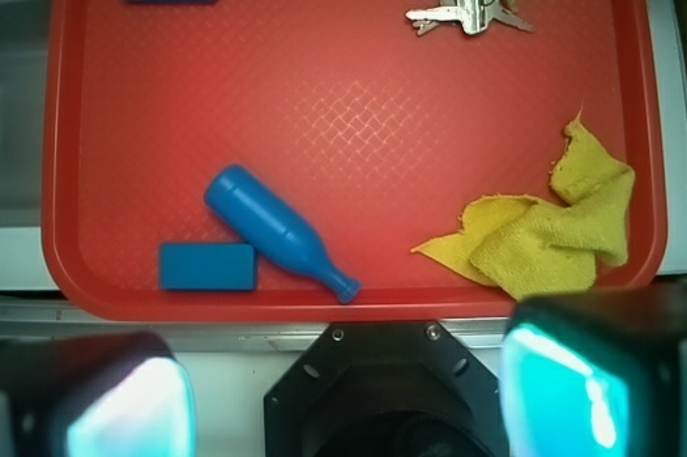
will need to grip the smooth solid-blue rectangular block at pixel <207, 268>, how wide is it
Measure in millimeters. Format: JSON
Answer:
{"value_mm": 30}
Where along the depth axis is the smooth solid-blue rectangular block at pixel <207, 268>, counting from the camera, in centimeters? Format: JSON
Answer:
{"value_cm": 26.9}
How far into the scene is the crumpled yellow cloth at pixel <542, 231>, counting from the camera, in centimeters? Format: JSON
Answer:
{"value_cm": 26.6}
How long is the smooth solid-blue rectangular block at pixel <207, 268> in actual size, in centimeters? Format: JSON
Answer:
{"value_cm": 6.2}
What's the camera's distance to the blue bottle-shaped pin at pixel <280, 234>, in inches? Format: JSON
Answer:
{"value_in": 10.2}
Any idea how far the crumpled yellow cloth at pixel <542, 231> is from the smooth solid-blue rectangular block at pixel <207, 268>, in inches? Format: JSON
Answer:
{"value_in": 8.3}
